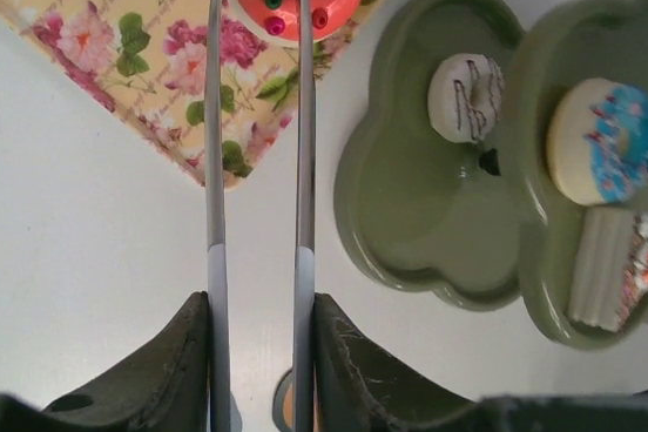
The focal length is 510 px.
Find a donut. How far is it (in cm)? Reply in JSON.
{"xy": [468, 81], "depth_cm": 38.4}
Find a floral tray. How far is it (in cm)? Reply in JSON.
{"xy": [112, 14], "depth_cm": 29.6}
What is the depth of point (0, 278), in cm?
29.8
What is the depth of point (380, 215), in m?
0.404
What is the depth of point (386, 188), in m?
0.403
